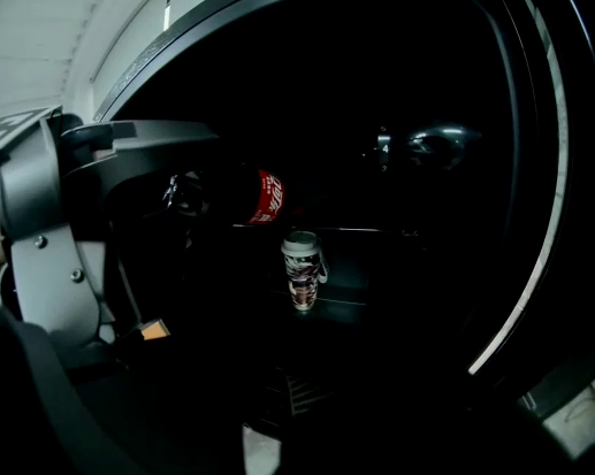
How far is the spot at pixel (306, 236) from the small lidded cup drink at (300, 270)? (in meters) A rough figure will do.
0.08
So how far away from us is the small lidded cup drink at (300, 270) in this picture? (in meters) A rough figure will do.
0.37
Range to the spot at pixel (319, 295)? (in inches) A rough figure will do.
18
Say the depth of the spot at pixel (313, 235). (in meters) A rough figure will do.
0.38
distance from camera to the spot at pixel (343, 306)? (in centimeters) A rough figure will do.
45
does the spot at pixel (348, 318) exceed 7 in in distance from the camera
Yes
